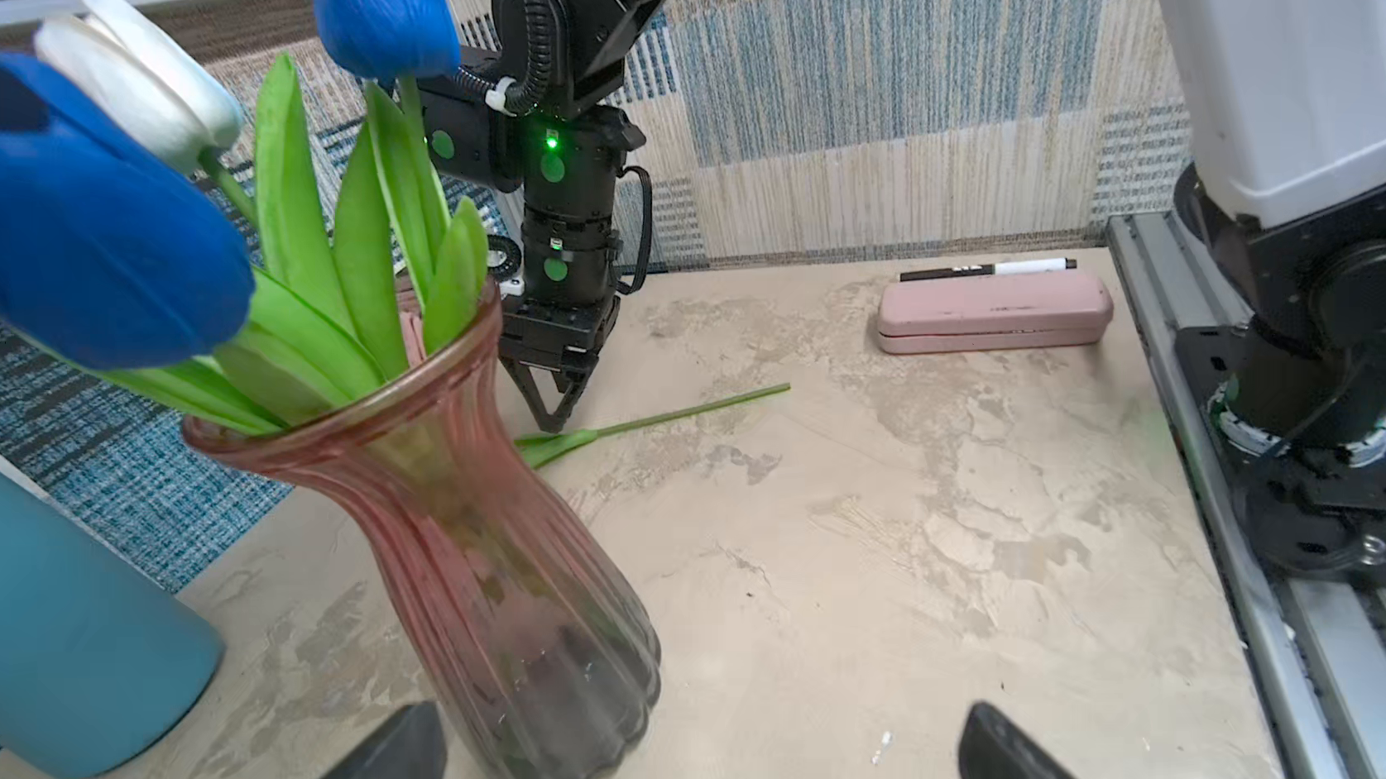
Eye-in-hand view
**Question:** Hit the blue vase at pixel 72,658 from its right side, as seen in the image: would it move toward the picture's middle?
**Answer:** no

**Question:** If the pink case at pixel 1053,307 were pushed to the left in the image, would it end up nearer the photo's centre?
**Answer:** yes

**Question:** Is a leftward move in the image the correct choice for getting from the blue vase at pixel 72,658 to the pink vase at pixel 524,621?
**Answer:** no

